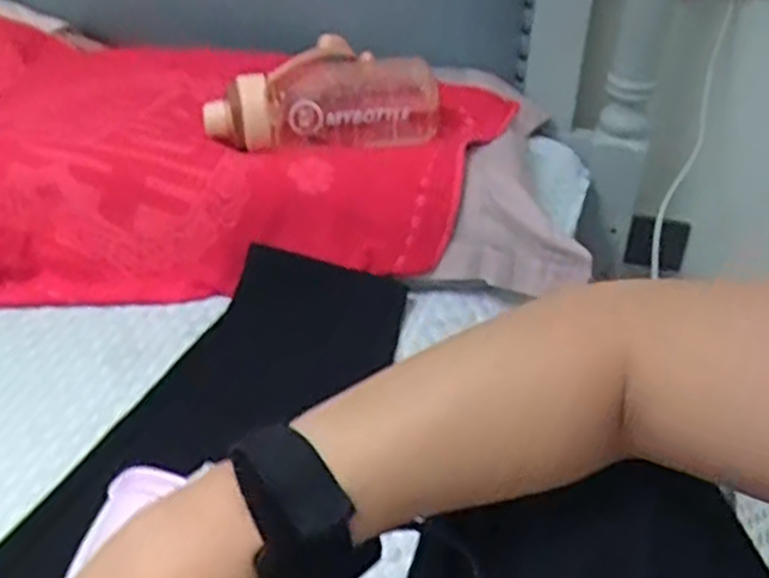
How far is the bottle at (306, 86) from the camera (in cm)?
79.3
